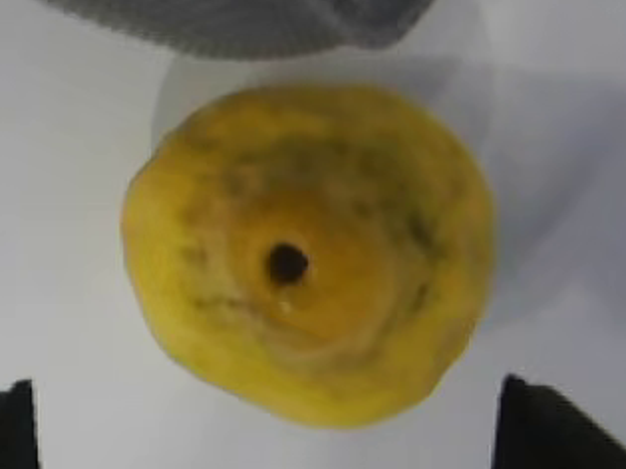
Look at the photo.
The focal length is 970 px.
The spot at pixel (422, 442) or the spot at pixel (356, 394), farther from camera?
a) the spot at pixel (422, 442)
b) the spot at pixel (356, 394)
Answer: a
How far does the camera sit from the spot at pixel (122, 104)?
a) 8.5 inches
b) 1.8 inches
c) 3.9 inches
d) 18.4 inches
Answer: a
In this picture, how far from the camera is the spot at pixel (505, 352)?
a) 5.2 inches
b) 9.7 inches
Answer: b
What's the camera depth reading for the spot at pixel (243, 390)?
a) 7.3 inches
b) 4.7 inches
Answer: a
